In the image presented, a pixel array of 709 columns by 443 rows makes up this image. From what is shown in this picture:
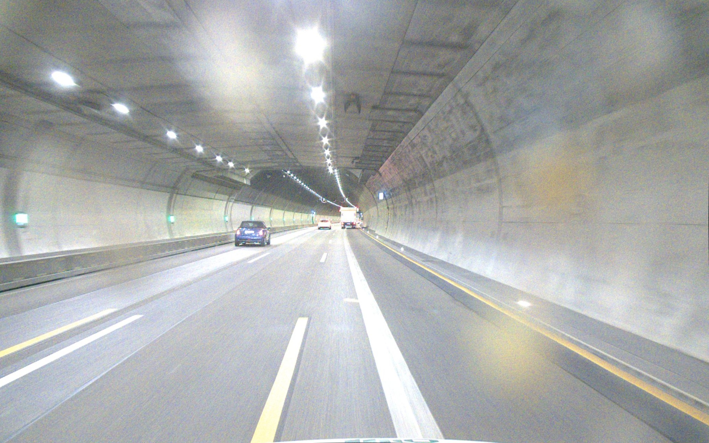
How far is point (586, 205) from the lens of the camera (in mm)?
10158

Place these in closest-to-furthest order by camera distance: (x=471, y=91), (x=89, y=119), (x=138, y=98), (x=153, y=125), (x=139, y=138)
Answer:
(x=471, y=91) → (x=138, y=98) → (x=89, y=119) → (x=153, y=125) → (x=139, y=138)

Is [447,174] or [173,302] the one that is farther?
[447,174]

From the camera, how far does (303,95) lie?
18441mm

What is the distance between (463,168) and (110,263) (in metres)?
11.1

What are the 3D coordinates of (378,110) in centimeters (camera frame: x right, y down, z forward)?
(61, -347, 2020)

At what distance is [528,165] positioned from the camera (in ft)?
42.5

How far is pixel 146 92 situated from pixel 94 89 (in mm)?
1415

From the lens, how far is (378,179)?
47.3 m

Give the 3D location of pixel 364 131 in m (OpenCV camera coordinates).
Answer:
(0.18, -3.49, 25.37)

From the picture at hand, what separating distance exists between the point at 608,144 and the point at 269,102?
1306 centimetres

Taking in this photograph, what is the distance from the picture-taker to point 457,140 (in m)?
18.5

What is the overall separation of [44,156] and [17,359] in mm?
18316

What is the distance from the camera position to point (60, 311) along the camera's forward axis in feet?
32.3

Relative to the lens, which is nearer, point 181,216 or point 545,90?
point 545,90

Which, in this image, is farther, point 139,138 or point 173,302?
point 139,138

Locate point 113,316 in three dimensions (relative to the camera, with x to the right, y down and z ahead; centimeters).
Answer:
(-389, 148, 938)

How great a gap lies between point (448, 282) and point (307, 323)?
682cm

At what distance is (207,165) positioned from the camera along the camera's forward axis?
39.5 metres

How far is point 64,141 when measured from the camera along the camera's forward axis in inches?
914

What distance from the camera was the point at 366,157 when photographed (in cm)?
3558

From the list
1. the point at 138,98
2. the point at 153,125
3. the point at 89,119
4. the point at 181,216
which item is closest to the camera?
the point at 138,98

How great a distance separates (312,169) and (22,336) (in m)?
41.0
